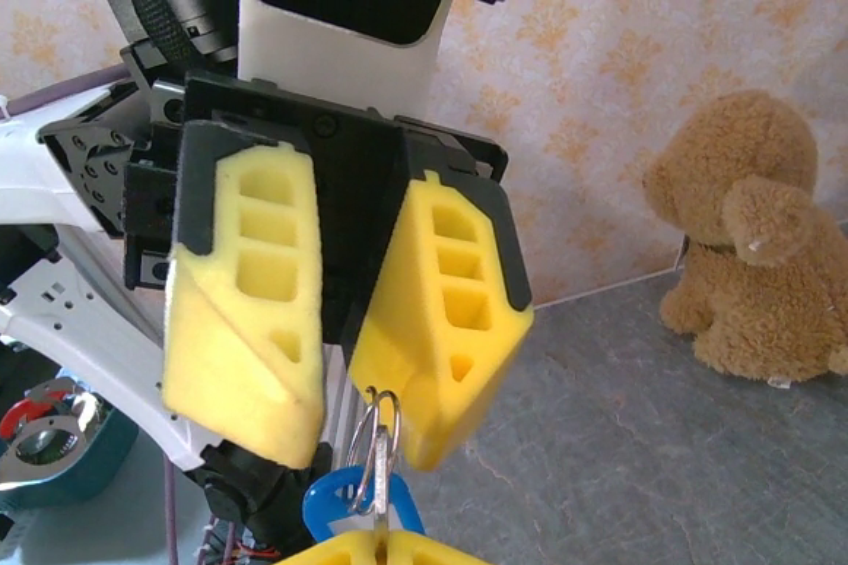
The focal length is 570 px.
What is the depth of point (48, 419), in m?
0.820
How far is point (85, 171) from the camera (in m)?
0.249
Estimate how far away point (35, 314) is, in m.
0.412
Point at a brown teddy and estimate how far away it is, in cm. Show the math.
Location: (762, 291)
Edge pixels: (729, 94), (767, 380)
Apparent span = sqrt((767 - 729)^2 + (380 - 94)^2) = 289 px
True span ≈ 22.9 cm
Depth = focal length * true span / apparent span = 570 * 22.9 / 289 = 45.2 cm
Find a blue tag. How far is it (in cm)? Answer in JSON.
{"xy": [327, 514], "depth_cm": 11.1}
